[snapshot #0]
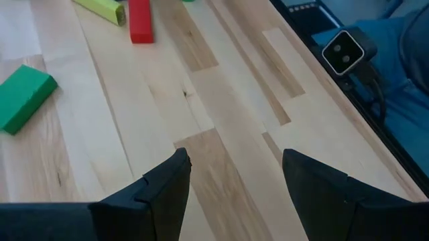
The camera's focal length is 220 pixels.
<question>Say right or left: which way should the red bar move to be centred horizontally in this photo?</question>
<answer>right</answer>
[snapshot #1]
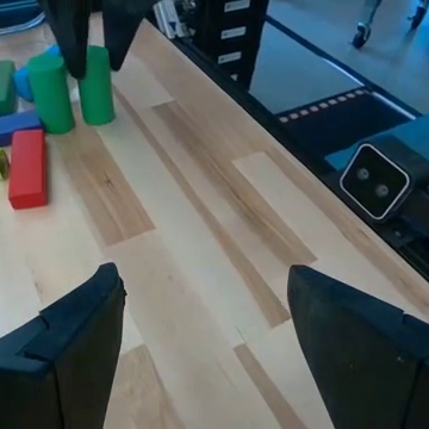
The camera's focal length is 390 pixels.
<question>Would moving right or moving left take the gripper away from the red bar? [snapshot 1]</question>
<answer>right</answer>
